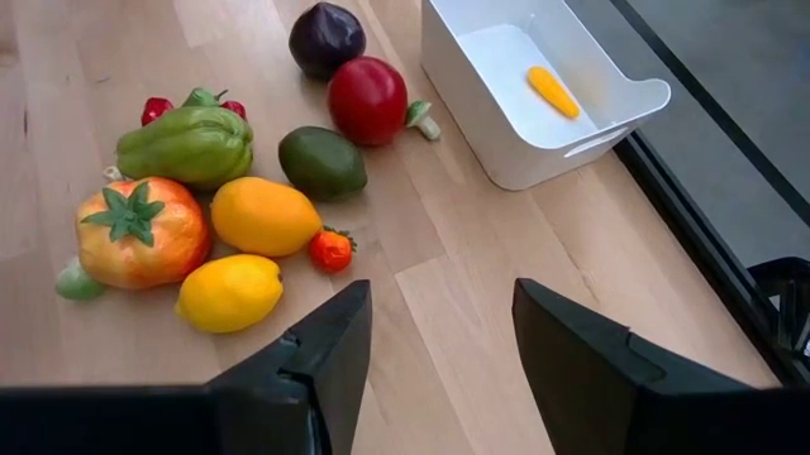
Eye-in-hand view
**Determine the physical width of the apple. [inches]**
2.6 inches

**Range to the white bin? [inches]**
16.1 inches

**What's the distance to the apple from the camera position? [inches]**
12.9 inches

